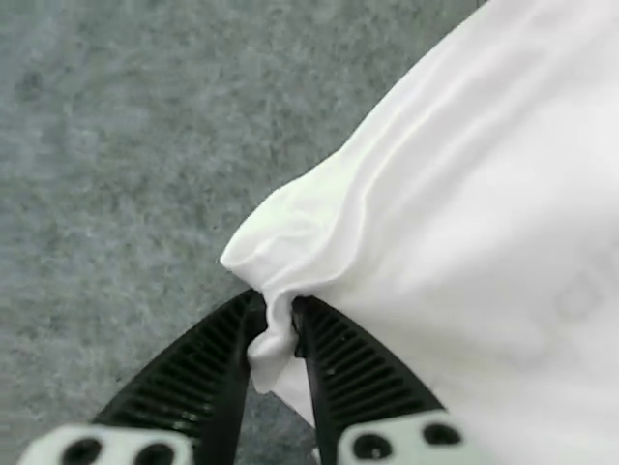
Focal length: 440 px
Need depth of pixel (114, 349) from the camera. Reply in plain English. Pixel (114, 349) sits about 126 mm away.
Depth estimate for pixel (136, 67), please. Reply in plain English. About 115 mm.
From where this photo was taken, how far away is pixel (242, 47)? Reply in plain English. I'd estimate 118 mm.
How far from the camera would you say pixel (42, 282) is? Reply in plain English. Its depth is about 121 mm.
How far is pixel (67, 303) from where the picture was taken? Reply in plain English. About 123 mm from the camera.
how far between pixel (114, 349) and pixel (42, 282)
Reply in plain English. The distance is about 27 mm.
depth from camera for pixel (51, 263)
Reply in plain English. Its depth is about 120 mm.
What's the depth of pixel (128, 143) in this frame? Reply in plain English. Its depth is about 118 mm.
